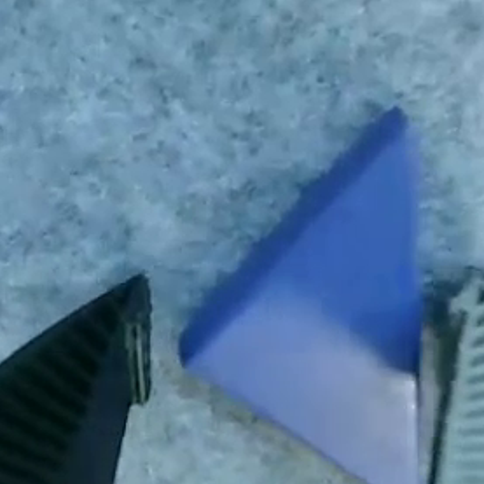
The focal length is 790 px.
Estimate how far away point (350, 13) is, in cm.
10.2
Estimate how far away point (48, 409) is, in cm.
9.8
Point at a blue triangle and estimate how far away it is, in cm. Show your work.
Pixel: (322, 273)
Edge pixels: (202, 306), (422, 308)
Apparent size = sqrt((422 - 202)^2 + (308 - 306)^2) = 220 px
Actual size: about 3.1 cm
Depth = focal length * actual size / apparent size = 790 * 3.1 / 220 = 11.1 cm
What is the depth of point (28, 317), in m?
0.119
